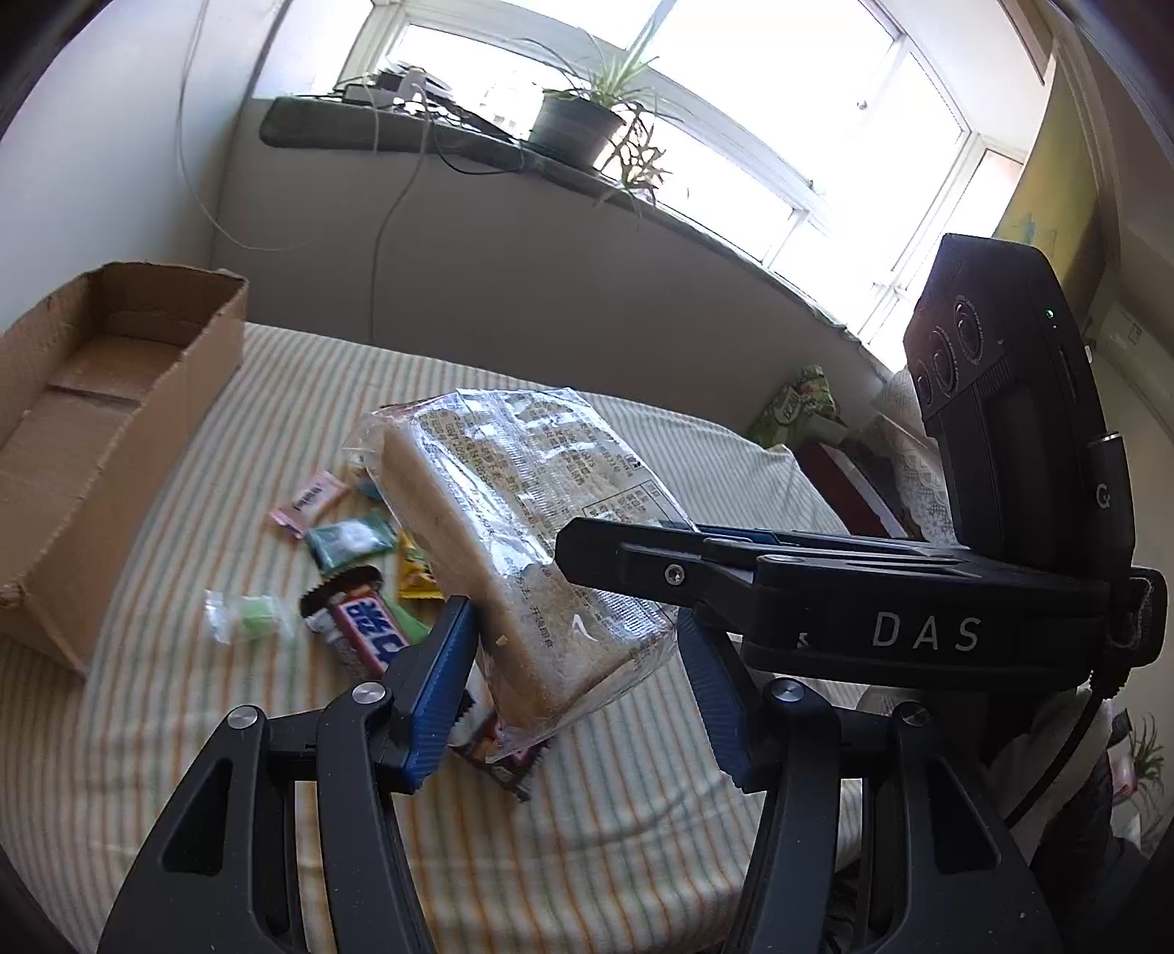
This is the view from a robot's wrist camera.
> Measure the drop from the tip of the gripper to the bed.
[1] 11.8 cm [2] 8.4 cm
[2] 8.4 cm
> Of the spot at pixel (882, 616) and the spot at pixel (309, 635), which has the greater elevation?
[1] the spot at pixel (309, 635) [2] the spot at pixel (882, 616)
[2] the spot at pixel (882, 616)
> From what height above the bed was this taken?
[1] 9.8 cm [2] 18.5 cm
[2] 18.5 cm
